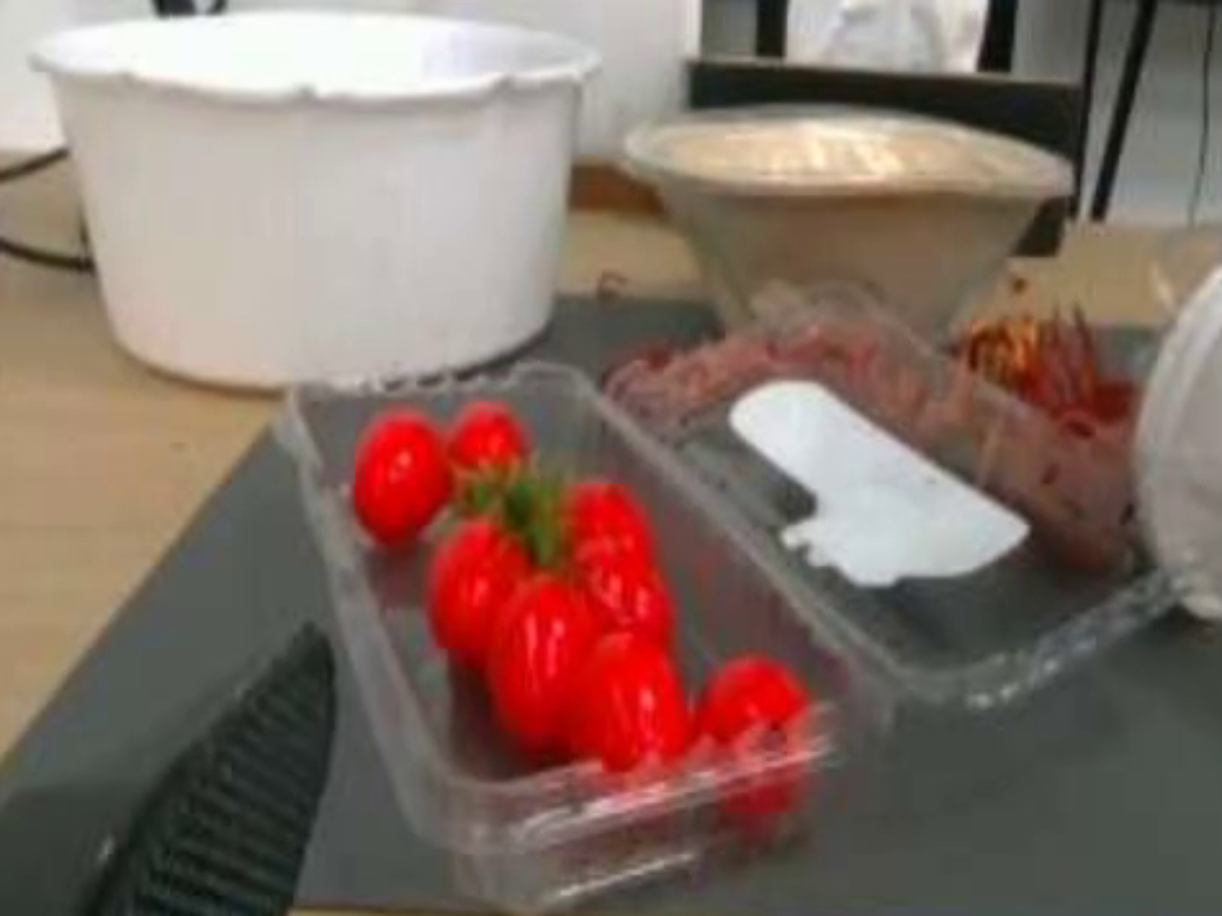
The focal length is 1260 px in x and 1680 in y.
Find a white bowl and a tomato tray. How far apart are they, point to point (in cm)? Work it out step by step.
White bowl: at (317, 191), depth ≈ 43.0 cm
Tomato tray: at (541, 842), depth ≈ 21.5 cm
Difference in the image plane ≈ 16.8 cm
Depth difference = 43.0 - 21.5 = 21.5 cm
Straight-line distance = sqrt(difference in the image plane^2 + depth difference^2) = sqrt(16.8^2 + 21.5^2) = 27.3 cm
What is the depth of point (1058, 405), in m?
0.44
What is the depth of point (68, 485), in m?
0.39
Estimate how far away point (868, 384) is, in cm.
41.1
